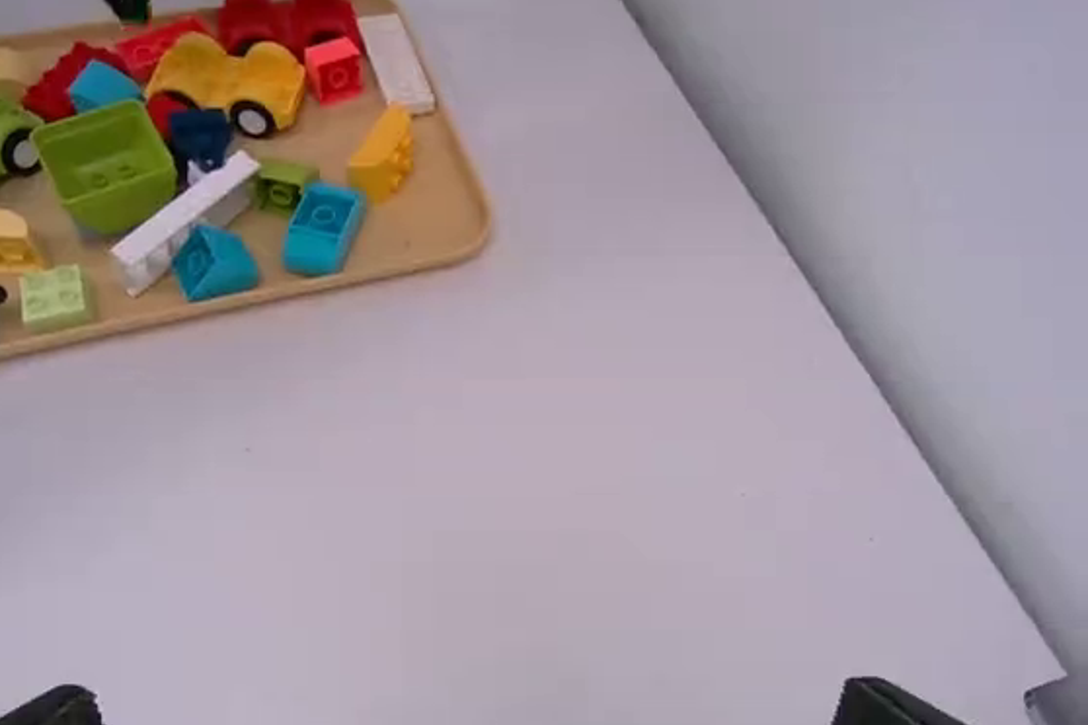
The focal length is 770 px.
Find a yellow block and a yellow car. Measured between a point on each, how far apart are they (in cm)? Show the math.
Yellow block: at (379, 168), depth ≈ 45.4 cm
Yellow car: at (258, 86), depth ≈ 48.8 cm
Offset across the image ≈ 10.5 cm
Depth offset = 48.8 - 45.4 = 3.4 cm
Straight-line distance = sqrt(offset across the image^2 + depth offset^2) = sqrt(10.5^2 + 3.4^2) = 11.0 cm
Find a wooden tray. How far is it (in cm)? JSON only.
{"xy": [435, 223], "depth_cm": 47.2}
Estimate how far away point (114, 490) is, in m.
0.381
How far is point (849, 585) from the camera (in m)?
0.379
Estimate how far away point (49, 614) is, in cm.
35.1
